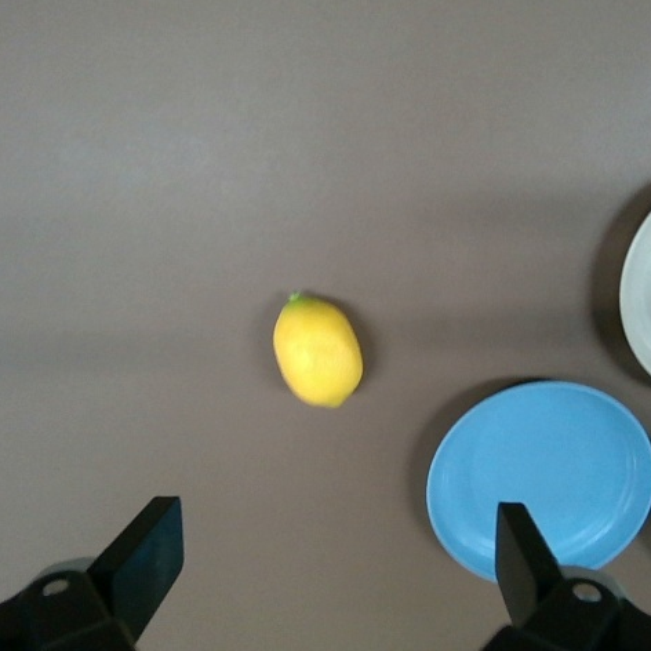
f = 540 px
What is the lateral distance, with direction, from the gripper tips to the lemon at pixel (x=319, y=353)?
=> Approximately 3.0 centimetres to the left.
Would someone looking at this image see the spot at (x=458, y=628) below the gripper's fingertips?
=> Yes.
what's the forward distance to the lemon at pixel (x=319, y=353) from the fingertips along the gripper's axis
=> Roughly 23.4 centimetres ahead of the tips.
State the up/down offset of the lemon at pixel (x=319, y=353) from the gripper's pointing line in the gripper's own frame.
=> Move 2.1 centimetres up.
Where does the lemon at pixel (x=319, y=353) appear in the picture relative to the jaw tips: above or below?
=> The lemon at pixel (x=319, y=353) appears above the jaw tips in the picture.
